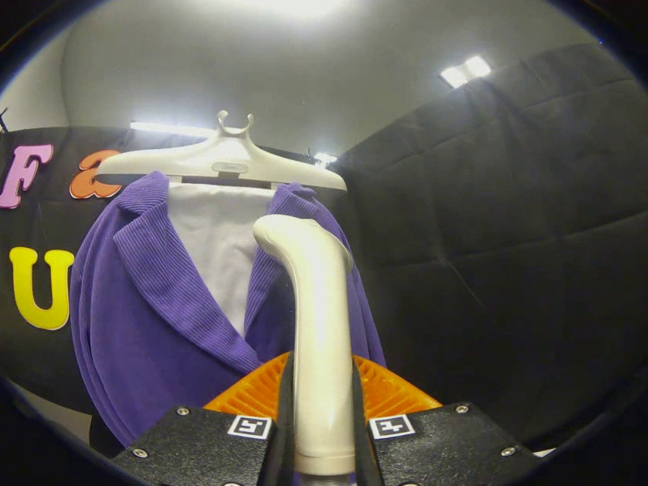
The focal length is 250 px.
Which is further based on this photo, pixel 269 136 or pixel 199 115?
pixel 269 136

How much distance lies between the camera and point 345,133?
2791 millimetres

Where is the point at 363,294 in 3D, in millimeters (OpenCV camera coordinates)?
(49, 74, 307)

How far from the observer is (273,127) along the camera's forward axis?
251.3 centimetres

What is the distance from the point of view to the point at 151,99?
1.555 metres

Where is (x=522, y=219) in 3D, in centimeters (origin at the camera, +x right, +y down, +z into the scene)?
(45.8, -6.4, 45.0)

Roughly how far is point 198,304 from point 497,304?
592mm

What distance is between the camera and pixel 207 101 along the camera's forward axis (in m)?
1.853

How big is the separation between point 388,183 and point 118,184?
783mm

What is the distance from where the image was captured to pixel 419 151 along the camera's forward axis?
2.436ft

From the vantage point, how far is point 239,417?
0.201ft

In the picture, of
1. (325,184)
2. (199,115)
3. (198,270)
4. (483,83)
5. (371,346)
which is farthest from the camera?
(199,115)

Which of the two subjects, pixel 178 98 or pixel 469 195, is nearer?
pixel 469 195

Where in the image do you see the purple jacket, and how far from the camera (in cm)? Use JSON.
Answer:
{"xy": [152, 320], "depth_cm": 18.4}

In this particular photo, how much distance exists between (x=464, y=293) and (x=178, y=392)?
2.016 feet

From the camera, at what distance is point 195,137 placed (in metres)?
0.936

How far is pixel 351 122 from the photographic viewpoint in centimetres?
256.2

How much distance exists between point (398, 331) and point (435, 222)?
0.374m

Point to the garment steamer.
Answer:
(319,328)
